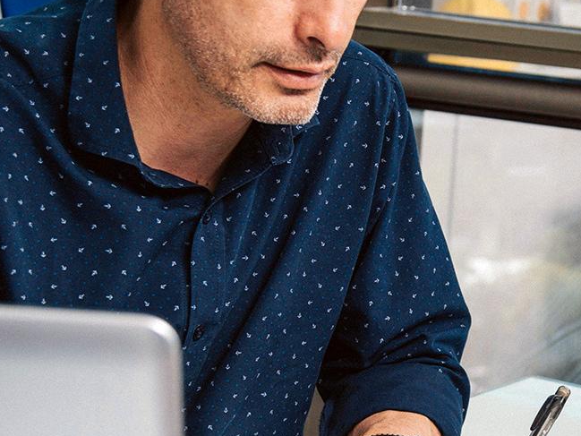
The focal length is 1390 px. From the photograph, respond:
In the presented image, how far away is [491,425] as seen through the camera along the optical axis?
151cm

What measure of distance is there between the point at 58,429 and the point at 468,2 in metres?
2.40

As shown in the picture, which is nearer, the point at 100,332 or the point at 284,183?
the point at 100,332

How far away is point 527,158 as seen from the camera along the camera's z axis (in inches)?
127

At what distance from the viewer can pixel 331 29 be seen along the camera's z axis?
1340 millimetres

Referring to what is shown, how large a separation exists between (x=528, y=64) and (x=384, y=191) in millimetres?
1114

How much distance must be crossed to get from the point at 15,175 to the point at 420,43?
147cm

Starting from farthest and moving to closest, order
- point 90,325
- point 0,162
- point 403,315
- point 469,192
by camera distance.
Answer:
point 469,192 → point 403,315 → point 0,162 → point 90,325

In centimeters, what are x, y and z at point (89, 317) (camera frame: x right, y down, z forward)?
(-9, 5, 66)

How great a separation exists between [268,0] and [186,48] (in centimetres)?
11

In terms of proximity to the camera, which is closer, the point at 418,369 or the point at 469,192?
the point at 418,369

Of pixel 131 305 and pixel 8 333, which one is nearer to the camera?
pixel 8 333

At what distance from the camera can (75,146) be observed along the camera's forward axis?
1.38m

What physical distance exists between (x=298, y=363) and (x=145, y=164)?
32cm

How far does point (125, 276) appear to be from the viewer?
1408 millimetres

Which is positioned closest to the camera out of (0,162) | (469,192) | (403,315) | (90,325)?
(90,325)

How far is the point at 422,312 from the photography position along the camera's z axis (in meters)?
1.59

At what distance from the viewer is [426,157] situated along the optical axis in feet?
10.1

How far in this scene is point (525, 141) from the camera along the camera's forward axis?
3.19 m

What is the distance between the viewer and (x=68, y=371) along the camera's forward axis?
670 millimetres

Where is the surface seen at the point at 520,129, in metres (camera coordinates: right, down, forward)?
(0.53, -0.20, 3.15)

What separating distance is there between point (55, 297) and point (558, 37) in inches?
55.8

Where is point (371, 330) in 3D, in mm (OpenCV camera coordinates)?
(91, 128, 1576)
